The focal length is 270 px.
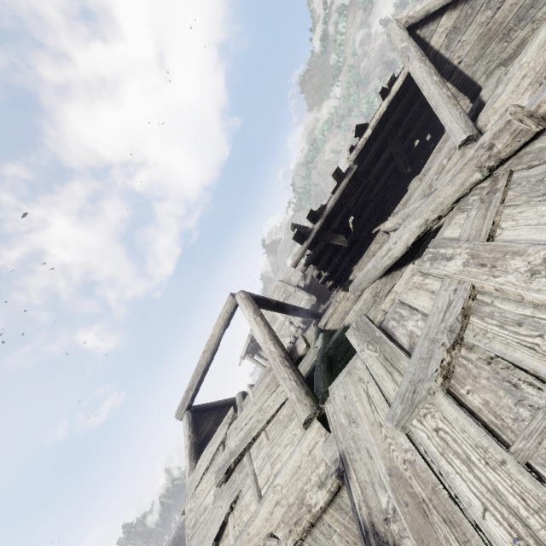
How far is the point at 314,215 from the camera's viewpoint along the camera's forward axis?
9234 millimetres

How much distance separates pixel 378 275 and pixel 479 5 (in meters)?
6.71

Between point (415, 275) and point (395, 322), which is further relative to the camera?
point (415, 275)

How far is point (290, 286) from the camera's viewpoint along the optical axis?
20.2m

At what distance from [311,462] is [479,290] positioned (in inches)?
140

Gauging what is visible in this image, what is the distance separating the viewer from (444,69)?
27.4ft

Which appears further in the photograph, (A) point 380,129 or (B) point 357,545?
(A) point 380,129

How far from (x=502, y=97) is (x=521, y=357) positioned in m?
6.62

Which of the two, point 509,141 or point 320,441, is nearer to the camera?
point 509,141

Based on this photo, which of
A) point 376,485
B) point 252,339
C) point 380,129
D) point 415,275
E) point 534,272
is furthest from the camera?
point 252,339

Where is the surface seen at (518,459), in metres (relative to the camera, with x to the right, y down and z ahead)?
(1.56, 1.18, 1.73)

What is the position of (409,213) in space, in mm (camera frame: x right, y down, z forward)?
(3801, -1646, 7578)

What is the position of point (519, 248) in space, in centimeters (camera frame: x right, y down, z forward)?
(224, -22, 248)

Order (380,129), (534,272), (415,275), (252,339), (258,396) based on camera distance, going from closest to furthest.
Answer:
1. (534,272)
2. (415,275)
3. (258,396)
4. (380,129)
5. (252,339)

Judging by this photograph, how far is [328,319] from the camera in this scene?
10.6 metres

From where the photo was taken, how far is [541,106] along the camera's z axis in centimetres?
367

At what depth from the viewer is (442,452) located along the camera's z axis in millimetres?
2174

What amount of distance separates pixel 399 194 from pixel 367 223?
6.97 feet

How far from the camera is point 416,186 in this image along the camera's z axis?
32.3 feet

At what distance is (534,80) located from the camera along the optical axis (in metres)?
5.71

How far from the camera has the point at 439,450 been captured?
2203 millimetres

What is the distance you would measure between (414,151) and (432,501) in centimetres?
1123

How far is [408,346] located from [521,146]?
2.72 m
